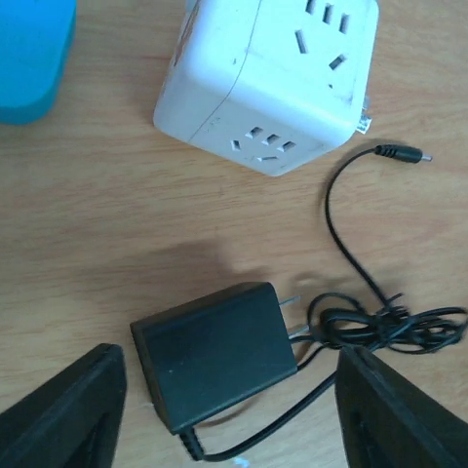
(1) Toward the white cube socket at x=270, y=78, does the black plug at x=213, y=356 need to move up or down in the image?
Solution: Up
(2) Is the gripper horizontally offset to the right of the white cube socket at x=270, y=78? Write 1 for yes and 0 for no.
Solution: 0
